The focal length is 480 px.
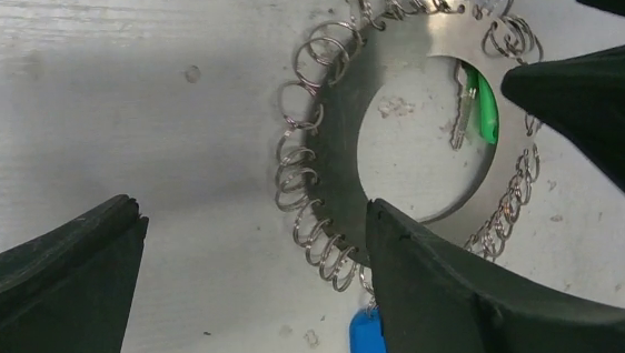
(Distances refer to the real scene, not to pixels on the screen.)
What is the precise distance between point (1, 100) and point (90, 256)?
3.61 inches

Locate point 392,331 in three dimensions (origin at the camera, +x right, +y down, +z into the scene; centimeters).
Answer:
(1.9, 3.8, 12.3)

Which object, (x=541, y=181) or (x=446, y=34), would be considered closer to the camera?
(x=446, y=34)

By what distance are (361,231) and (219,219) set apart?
0.07 meters

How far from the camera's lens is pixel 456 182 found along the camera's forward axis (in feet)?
0.88

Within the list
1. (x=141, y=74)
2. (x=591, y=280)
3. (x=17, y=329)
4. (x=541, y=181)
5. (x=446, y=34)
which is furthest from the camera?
(x=591, y=280)

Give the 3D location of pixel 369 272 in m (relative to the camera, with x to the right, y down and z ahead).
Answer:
(0.029, 0.049, 0.255)

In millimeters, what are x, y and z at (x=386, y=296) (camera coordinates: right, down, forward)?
(18, 31, 127)

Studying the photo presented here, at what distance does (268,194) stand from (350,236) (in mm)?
51

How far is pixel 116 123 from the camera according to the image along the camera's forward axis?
0.18 metres

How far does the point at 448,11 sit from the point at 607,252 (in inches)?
8.61

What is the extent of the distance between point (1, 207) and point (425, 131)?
193 millimetres

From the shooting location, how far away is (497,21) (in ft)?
0.83

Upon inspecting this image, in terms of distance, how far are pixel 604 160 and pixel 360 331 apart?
0.14 meters

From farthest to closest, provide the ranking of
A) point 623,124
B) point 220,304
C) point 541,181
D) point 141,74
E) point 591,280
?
point 591,280
point 541,181
point 220,304
point 141,74
point 623,124

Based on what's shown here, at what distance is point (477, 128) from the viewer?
0.873 ft

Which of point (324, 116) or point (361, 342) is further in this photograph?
point (361, 342)

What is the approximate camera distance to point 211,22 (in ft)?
0.61

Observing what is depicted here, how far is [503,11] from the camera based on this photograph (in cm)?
25.5

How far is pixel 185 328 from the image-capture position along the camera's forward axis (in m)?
0.21

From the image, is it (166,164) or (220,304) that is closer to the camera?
(166,164)

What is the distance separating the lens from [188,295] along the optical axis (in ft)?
0.69

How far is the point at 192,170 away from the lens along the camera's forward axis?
0.20 m
